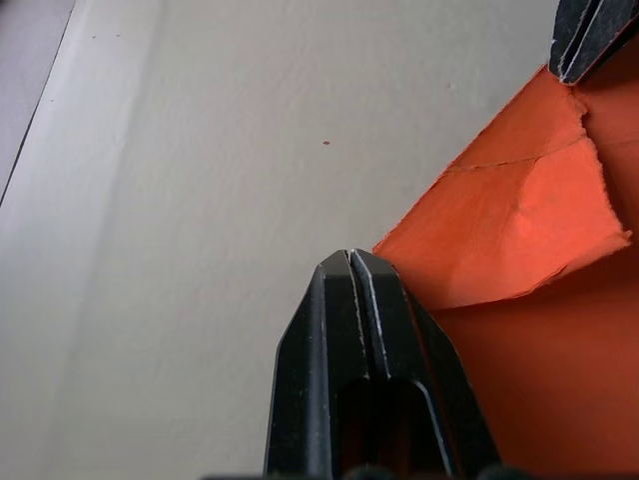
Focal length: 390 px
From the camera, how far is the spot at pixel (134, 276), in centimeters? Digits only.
12.0
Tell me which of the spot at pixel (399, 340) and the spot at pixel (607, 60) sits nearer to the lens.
spot at pixel (399, 340)
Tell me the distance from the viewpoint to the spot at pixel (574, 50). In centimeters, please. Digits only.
9.9
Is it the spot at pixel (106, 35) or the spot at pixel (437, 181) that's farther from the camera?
spot at pixel (106, 35)
